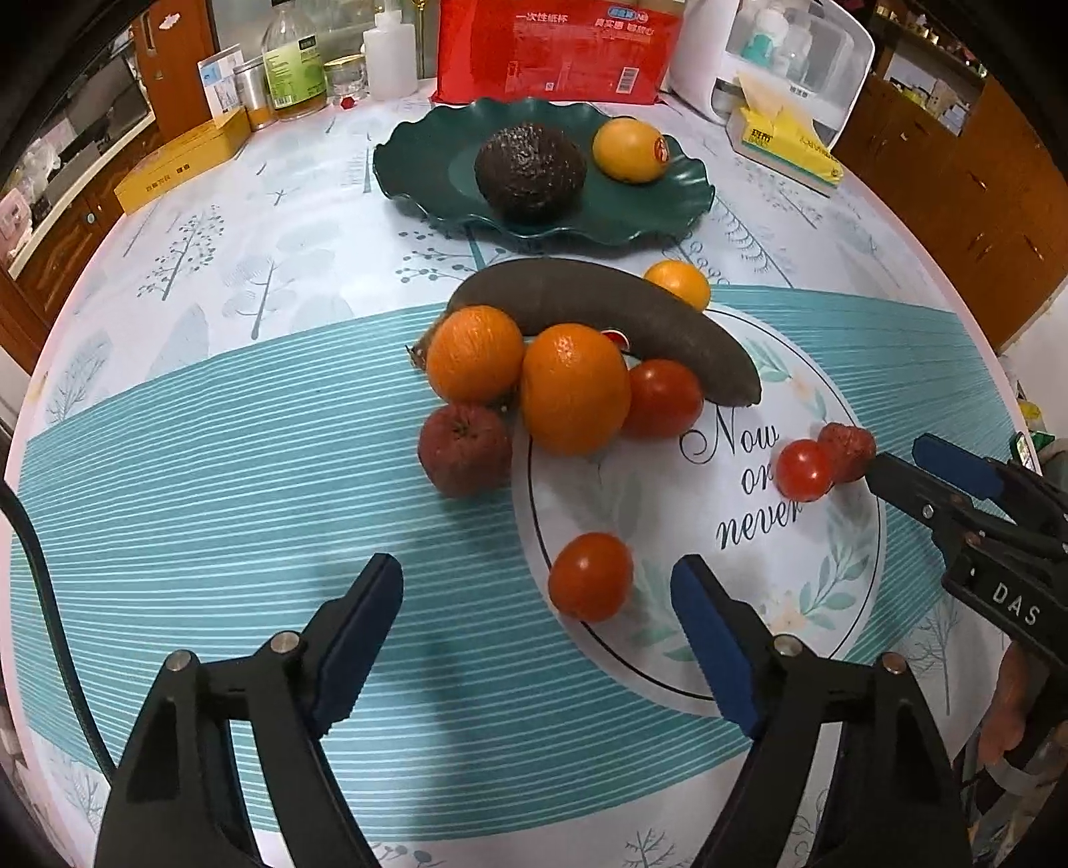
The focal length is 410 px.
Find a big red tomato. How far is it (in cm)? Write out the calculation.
Position in the image: (663, 396)
Edge pixels: (658, 439), (671, 361)
Size in pixels = sqrt((671 - 658)**2 + (439 - 361)**2) = 79 px
Physical size ~ 3.1 cm
Distance from the camera = focal length * physical size / size in pixels = 410 * 3.1 / 79 = 16.1 cm
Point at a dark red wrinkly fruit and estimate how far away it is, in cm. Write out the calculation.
Position in the image: (463, 449)
Edge pixels: (417, 451), (512, 451)
Size in pixels = 512 - 417 = 95 px
Physical size ~ 3.2 cm
Distance from the camera = focal length * physical size / size in pixels = 410 * 3.2 / 95 = 13.8 cm
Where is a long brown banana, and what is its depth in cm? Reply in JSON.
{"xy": [601, 313], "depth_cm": 16.2}
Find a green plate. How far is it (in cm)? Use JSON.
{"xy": [414, 159], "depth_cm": 23.3}
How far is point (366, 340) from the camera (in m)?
0.177
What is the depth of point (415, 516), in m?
0.147
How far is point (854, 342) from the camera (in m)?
0.214
